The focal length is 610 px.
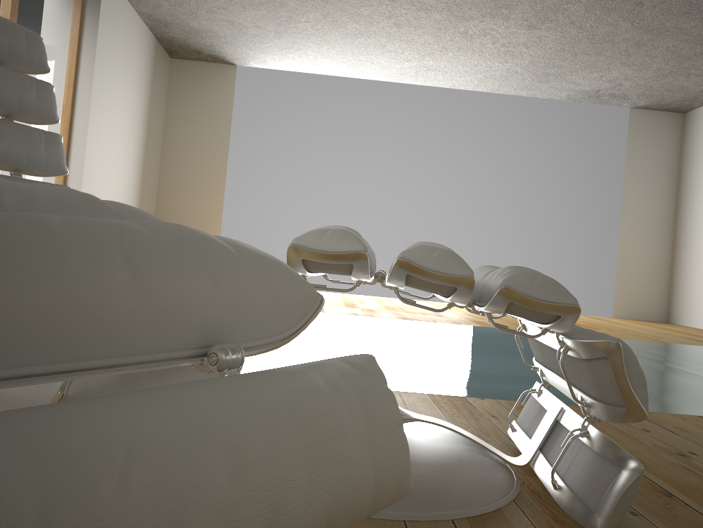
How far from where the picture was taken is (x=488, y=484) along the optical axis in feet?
3.39

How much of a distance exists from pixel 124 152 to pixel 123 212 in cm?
538

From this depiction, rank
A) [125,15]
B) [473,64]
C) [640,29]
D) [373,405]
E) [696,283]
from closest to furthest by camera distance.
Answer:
1. [373,405]
2. [640,29]
3. [125,15]
4. [473,64]
5. [696,283]

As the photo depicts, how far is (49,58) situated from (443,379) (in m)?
3.72

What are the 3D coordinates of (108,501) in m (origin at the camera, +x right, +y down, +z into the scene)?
(-0.10, 0.11, 0.25)

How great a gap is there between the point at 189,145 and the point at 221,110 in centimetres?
53

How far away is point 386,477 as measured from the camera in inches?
17.2

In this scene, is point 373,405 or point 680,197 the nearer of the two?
point 373,405

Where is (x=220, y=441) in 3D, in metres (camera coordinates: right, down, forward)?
(-0.07, 0.10, 0.32)

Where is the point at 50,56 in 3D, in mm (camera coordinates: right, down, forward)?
(-2119, -1329, 4284)

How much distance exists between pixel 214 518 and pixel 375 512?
185 mm

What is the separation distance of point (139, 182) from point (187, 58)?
1617 millimetres

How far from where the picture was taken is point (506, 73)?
248 inches

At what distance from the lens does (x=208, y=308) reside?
45cm

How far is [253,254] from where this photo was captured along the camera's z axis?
0.52 meters

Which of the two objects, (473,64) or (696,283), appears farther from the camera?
(696,283)

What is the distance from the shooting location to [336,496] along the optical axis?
37 cm

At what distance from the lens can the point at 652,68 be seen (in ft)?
18.9

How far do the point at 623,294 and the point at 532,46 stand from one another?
126 inches

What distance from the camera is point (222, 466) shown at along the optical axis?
310 millimetres

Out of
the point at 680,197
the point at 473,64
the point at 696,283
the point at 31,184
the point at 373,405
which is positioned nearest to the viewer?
the point at 373,405

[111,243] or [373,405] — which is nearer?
[111,243]

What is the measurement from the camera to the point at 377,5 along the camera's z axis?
4925mm
